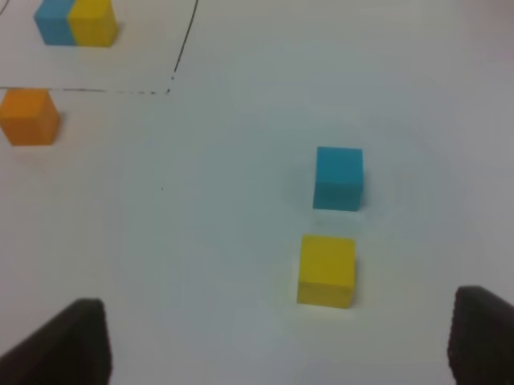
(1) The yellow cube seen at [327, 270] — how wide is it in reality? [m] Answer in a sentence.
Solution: It measures about 0.040 m.
